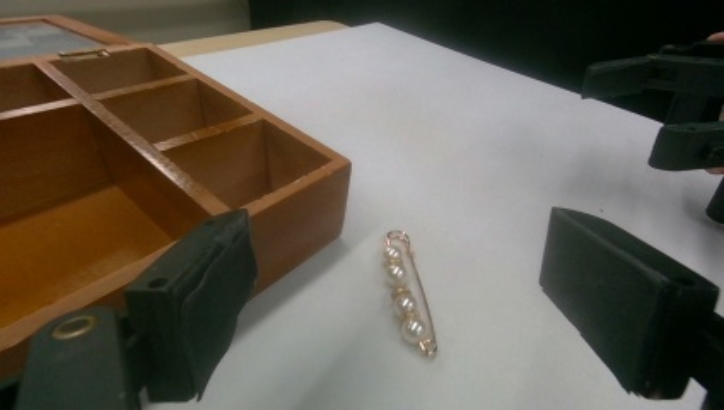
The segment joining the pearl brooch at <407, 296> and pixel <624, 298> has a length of 11.6 centimeters.
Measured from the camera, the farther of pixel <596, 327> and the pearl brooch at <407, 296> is the pearl brooch at <407, 296>.
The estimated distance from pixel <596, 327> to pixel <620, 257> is 1.7 centimeters.
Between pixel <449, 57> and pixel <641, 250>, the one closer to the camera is pixel <641, 250>.
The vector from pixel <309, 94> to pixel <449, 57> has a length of 23.8 centimeters.
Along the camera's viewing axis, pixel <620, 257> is 7.0 centimeters out.
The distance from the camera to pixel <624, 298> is 6.9 centimeters.
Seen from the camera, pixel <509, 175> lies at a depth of 28.8 centimeters.
